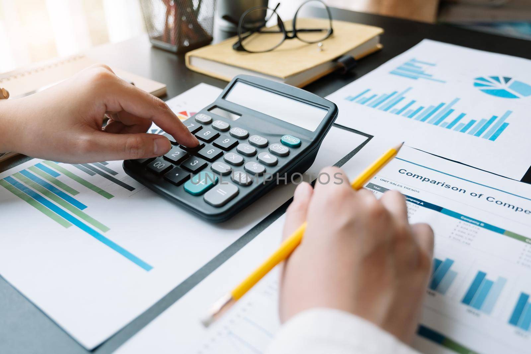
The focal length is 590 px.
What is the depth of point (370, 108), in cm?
55.9
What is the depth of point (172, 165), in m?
0.435
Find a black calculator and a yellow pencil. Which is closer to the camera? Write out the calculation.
Black calculator: at (240, 148), depth ≈ 43.8 cm
Yellow pencil: at (289, 245), depth ≈ 34.1 cm
Comparison: 34.1 < 43.8
Closer to the camera: yellow pencil
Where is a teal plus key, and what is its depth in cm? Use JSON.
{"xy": [200, 183], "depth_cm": 41.5}
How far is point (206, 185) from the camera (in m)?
0.412
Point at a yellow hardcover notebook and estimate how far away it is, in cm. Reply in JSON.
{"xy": [288, 55], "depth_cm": 63.2}
